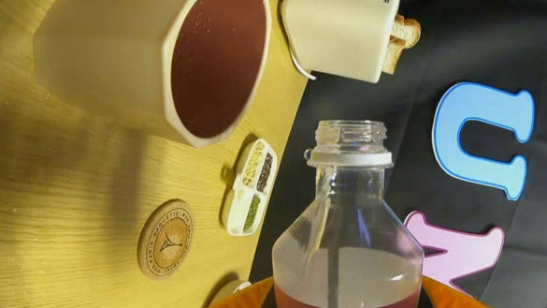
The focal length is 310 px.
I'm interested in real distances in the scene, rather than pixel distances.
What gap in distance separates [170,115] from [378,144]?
7.4cm

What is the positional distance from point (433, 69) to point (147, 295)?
0.79 meters

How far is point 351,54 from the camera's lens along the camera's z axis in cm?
42.1

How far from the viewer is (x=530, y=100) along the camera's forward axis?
0.61m

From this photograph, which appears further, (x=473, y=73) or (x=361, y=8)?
(x=473, y=73)

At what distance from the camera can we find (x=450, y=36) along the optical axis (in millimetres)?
680

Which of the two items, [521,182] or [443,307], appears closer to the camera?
[443,307]

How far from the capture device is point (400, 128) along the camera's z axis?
67.8 centimetres

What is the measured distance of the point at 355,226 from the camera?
0.10 metres

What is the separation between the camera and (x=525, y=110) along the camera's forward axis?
61.0 centimetres

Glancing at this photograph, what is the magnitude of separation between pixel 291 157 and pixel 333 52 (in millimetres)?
338

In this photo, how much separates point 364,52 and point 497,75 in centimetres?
53.0

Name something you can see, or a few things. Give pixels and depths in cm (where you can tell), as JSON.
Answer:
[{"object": "cream cup", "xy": [159, 50], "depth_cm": 7.6}, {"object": "round wooden coaster", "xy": [165, 238], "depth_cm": 25.5}, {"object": "clear uncapped bottle", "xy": [347, 270]}, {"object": "wooden table", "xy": [27, 250]}, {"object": "cream toaster", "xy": [345, 22], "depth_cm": 34.8}]

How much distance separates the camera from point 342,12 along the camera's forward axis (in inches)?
13.44

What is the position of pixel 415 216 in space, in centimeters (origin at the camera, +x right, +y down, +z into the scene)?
(32.3, 17.1, 64.3)

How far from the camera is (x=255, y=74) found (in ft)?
0.47

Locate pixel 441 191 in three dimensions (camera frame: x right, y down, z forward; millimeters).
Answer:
(390, 105, 637)

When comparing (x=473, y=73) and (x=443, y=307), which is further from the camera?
(x=473, y=73)
